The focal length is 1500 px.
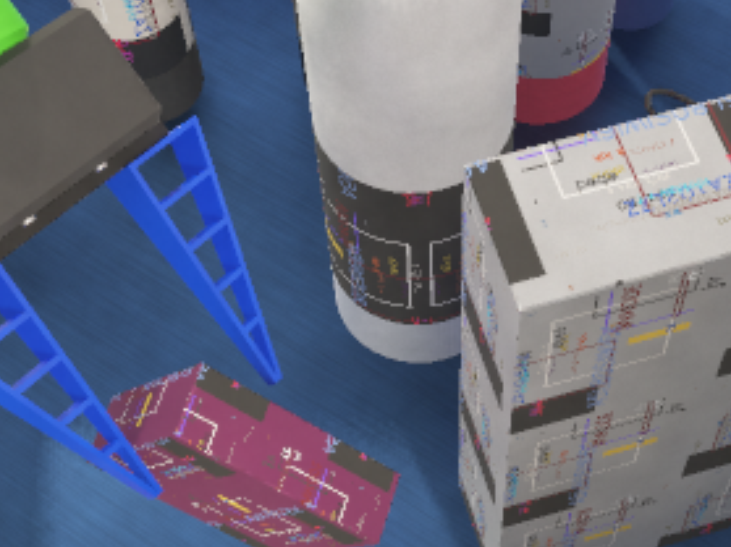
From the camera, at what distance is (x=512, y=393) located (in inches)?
20.28

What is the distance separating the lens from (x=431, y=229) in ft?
2.144

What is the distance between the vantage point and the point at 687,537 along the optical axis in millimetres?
703

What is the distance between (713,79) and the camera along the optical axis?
844 mm

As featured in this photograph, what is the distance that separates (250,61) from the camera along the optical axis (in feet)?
2.845
